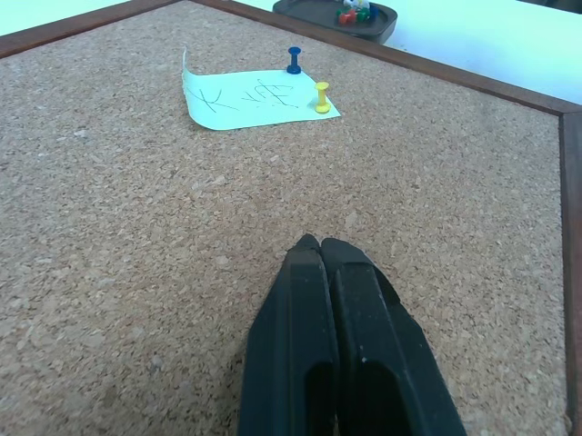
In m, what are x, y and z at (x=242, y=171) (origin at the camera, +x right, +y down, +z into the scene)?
(-0.018, -0.018, 0.132)

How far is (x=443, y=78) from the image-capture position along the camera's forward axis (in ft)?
0.687

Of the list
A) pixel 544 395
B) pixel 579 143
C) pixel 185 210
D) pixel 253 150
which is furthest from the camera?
pixel 579 143

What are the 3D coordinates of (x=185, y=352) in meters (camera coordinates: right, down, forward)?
(-0.025, 0.032, 0.085)

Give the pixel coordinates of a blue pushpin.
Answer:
[295,62]

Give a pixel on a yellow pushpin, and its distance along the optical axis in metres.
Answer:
[321, 97], 0.168 metres

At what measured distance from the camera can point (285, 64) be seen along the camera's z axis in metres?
0.201

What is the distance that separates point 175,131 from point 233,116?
0.026m

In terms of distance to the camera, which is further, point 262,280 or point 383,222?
point 383,222

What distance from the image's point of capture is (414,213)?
0.127m

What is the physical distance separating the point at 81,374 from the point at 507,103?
9.03 inches

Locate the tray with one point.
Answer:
(300,10)

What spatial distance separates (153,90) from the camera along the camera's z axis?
0.165m

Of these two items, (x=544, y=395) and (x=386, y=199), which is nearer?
(x=544, y=395)

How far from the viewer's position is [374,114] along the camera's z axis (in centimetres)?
17.2

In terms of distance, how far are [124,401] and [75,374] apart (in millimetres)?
13

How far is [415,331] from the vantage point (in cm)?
6.7

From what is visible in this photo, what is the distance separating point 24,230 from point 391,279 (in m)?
0.109

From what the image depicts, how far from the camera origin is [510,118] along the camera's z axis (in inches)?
7.30

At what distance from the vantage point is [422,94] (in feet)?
0.633
